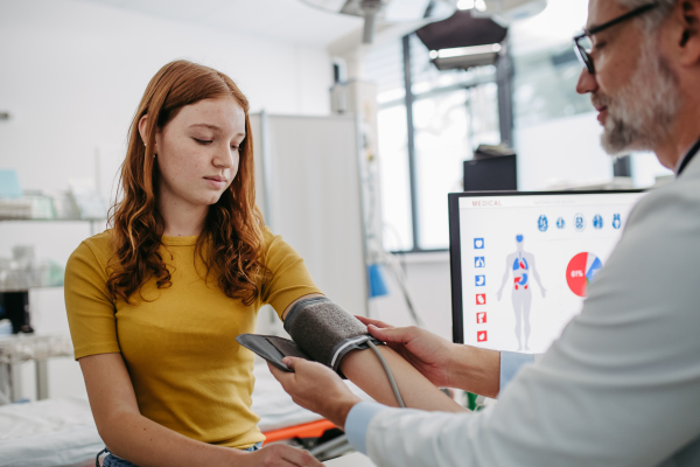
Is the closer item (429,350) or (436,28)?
(429,350)

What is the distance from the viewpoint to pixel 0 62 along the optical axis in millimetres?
3424

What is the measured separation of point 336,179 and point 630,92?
102 inches

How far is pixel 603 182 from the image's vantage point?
1.87 meters

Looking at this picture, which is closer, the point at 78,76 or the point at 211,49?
the point at 78,76

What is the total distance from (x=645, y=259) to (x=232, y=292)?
2.66 feet

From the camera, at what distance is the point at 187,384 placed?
3.39ft

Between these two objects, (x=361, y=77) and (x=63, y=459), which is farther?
(x=361, y=77)

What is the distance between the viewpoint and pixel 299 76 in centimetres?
496

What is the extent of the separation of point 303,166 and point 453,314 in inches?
83.8

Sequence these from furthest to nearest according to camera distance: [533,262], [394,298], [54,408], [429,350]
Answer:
[394,298], [54,408], [533,262], [429,350]

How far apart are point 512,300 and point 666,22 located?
75cm

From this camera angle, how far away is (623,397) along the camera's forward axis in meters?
0.51

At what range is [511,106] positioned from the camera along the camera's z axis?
4246 mm

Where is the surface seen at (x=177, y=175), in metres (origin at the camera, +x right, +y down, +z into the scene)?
(-0.37, -0.12, 1.11)

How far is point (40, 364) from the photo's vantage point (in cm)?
253

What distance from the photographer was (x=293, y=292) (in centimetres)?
113

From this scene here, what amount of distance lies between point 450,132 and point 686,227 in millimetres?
4242

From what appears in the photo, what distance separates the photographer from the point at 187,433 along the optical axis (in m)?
1.02

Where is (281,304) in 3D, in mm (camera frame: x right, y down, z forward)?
(-150, 156, 1143)

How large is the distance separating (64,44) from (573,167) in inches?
151

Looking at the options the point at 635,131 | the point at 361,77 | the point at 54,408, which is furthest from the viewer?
the point at 361,77

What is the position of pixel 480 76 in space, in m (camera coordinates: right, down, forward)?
(1.09, -1.31, 4.32)
